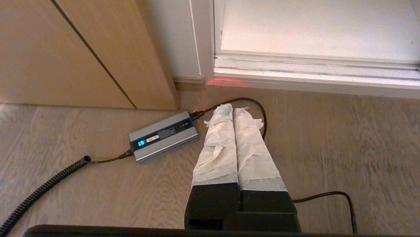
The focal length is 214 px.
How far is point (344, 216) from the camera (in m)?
0.657
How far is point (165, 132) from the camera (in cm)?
74.8
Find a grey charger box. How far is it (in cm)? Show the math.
Location: (164, 136)
Edge pixels: (131, 149), (193, 123)
Size in the image = sqrt((193 - 131)^2 + (149 - 123)^2) = 67 px
Actual size ≈ 23.0 cm
Depth = focal length * actual size / size in the image = 214 * 23.0 / 67 = 73.5 cm
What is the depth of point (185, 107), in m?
0.844
